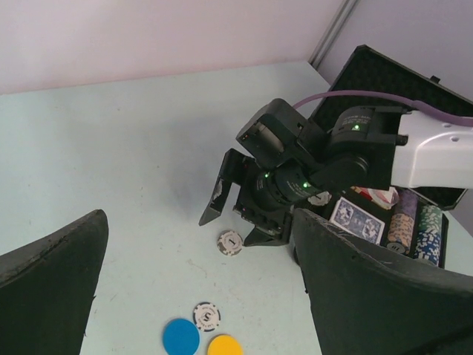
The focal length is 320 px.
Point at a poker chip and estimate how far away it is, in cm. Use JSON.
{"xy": [206, 314], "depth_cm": 45.7}
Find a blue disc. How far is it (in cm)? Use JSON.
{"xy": [180, 338], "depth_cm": 43.0}
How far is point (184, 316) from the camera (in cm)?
45.1
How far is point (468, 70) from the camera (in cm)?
65.8
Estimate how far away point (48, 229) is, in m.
0.478
